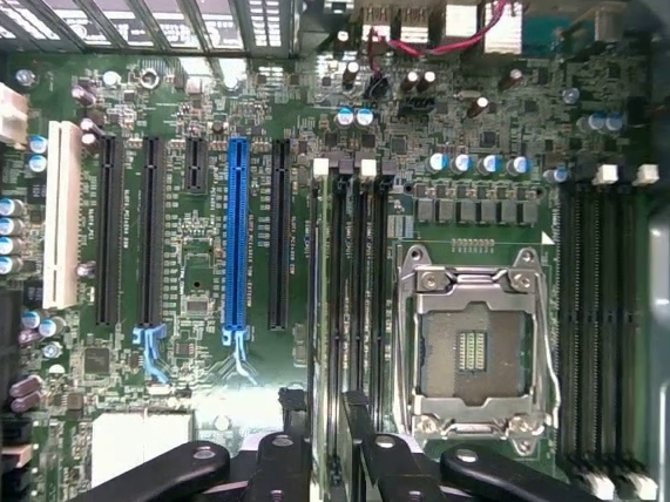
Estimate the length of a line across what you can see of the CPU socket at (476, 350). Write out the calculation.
Physical span ≈ 7.9 cm
Edges: (393, 348), (550, 352)
Span in pixels = √((550 − 393)² + (352 − 348)²) = 157 px
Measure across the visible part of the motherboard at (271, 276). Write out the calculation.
Physical span ≈ 31.6 cm
Edges: (4, 282), (643, 268)
Span in pixels = √((643 − 4)² + (282 − 268)²) = 639 px
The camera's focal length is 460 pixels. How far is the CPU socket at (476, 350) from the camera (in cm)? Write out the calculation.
Distance from the camera = focal length × physical span / span in pixels = 460 × 7.9 / 157 = 23.1 cm
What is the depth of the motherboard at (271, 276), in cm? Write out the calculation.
Distance from the camera = focal length × physical span / span in pixels = 460 × 31.6 / 639 = 22.7 cm
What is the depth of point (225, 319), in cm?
21.6
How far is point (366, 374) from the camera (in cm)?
22.4
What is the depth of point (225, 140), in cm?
22.7
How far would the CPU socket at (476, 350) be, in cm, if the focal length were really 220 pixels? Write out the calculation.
Distance from the camera = focal length × physical span / span in pixels = 220 × 7.9 / 157 = 11.1 cm
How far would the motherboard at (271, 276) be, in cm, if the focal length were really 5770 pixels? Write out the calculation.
Distance from the camera = focal length × physical span / span in pixels = 5770 × 31.6 / 639 = 285.3 cm
